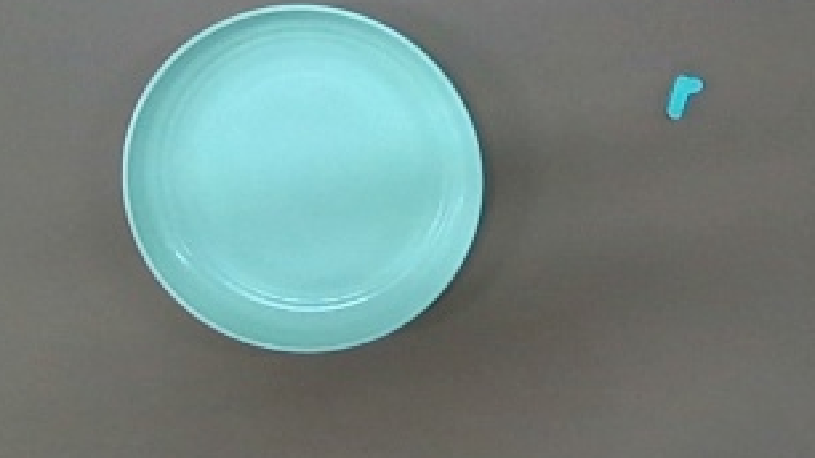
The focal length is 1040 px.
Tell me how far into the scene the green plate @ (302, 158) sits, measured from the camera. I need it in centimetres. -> 58.6 centimetres.
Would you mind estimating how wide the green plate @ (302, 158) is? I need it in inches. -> 7.7 inches.
